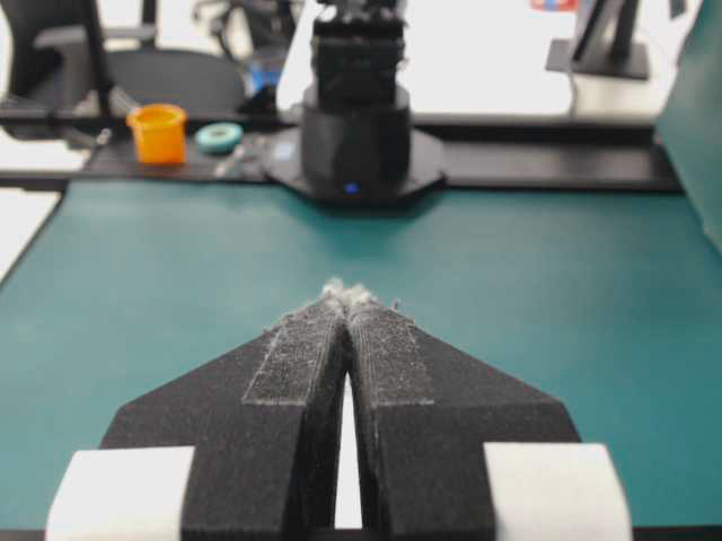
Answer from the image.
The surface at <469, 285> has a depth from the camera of 674 millimetres.
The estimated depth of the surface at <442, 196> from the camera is 832 millimetres.
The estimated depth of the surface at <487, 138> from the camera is 957 millimetres.
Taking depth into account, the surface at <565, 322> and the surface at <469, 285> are 94 millimetres apart.
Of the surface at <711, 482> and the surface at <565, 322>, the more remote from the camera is the surface at <565, 322>.
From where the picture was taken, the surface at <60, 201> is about 795 millimetres away.
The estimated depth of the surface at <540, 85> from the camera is 1191 millimetres.
